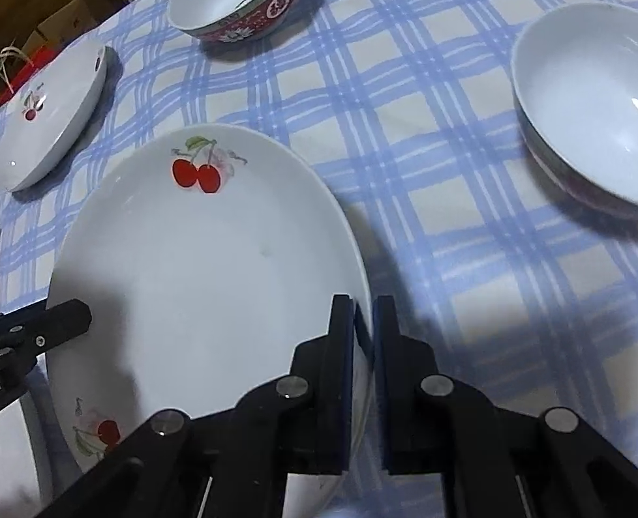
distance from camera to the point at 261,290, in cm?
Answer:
16.8
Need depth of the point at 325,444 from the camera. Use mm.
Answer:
73
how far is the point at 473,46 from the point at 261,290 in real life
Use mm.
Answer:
181
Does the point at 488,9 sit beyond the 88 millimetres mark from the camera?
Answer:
Yes
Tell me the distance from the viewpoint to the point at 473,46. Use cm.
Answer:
20.0
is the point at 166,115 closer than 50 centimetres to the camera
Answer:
Yes
